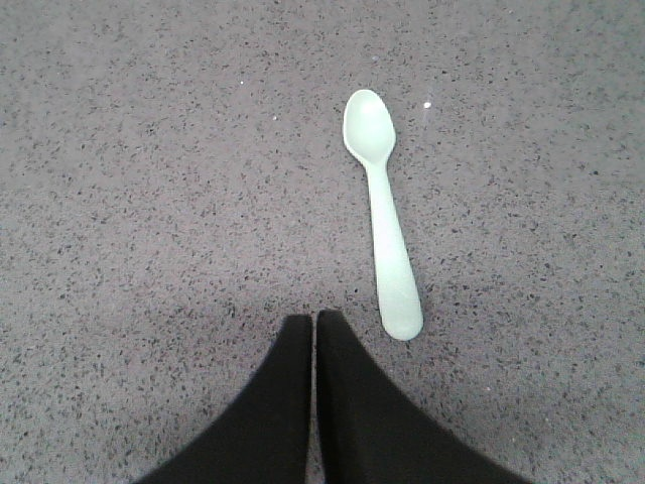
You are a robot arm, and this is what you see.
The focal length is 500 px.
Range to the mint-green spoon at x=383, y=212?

0.302 m.

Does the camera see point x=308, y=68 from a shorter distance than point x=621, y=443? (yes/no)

No.

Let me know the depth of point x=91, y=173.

0.336 m.

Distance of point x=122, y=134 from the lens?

0.350 m.

